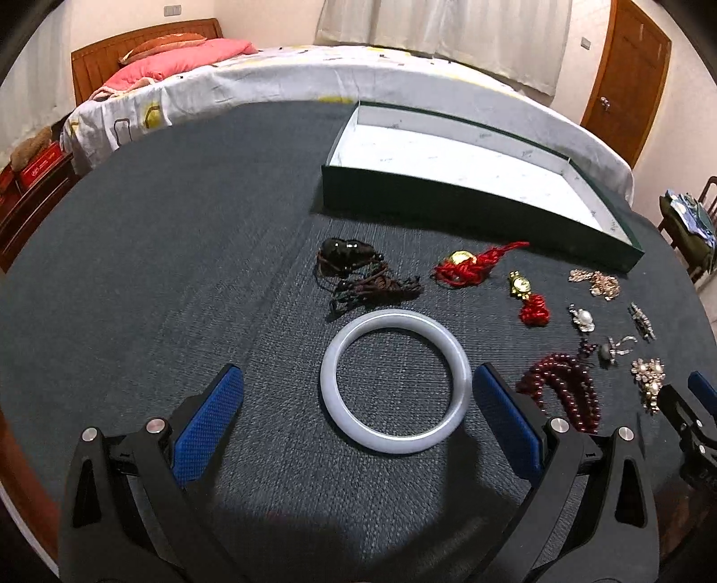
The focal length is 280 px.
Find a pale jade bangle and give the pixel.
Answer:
(395,381)

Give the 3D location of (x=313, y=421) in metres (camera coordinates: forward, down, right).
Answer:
(0.106, 0.056, -0.019)

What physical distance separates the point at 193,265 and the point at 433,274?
0.15 metres

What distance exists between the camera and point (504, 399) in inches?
3.16

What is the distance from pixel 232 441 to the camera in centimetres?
9.5

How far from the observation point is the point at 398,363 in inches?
4.97

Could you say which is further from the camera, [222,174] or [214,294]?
[222,174]

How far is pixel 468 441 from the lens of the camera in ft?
0.34

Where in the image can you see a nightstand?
(43, 192)

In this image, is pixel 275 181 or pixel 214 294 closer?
pixel 214 294

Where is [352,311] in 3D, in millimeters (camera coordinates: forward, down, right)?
(142, 11, -3)

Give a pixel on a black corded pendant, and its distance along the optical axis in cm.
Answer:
(358, 269), 15.9 cm

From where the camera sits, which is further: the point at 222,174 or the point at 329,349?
the point at 222,174

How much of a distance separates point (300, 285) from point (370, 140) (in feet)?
0.71

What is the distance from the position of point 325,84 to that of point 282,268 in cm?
53.1

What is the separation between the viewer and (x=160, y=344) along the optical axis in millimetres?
118

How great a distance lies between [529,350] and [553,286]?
2.63 inches

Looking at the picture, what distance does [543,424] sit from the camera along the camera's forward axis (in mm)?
64

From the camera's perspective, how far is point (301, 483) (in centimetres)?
8.9

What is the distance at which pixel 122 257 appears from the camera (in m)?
0.15
